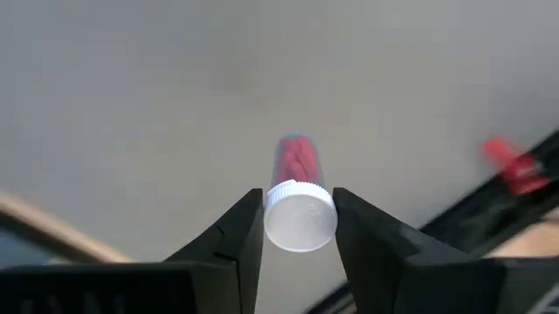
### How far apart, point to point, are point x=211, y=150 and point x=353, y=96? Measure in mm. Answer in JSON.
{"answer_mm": 105}

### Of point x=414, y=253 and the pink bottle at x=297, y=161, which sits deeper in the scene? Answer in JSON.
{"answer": "pink bottle at x=297, y=161"}

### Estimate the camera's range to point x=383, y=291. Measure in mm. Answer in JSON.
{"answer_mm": 71}

